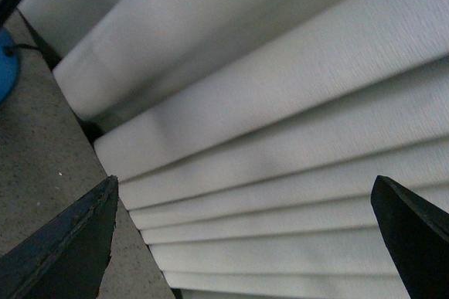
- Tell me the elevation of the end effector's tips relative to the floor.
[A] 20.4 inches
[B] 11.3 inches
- [B] 11.3 inches
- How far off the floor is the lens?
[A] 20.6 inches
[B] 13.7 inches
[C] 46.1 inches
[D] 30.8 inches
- [B] 13.7 inches
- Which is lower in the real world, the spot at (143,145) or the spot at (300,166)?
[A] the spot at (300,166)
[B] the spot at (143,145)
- [B] the spot at (143,145)
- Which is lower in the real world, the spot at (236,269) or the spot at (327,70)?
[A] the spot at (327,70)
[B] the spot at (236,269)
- [B] the spot at (236,269)
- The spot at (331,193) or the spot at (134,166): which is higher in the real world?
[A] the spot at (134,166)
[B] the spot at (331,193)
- [B] the spot at (331,193)
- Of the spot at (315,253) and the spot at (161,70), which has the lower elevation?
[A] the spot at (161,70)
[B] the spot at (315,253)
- [A] the spot at (161,70)
